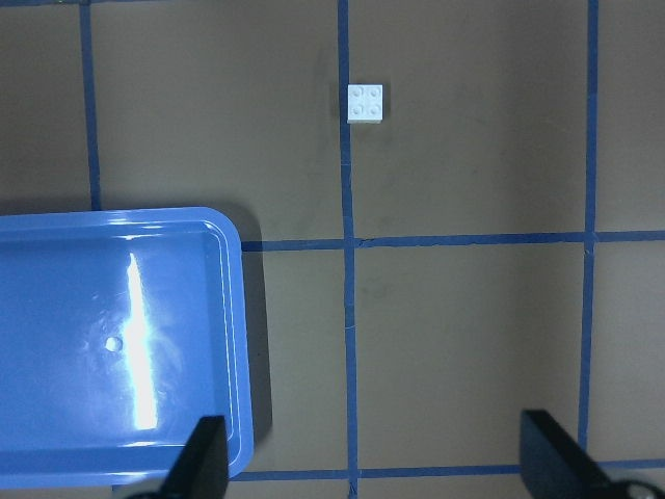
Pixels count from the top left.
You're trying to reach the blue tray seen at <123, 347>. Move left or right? Left.
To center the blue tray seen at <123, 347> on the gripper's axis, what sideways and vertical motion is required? Left 225 millimeters / down 76 millimeters.
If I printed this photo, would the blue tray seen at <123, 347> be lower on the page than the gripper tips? No.
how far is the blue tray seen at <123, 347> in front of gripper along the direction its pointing 317 millimeters.
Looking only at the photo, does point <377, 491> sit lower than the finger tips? Yes.
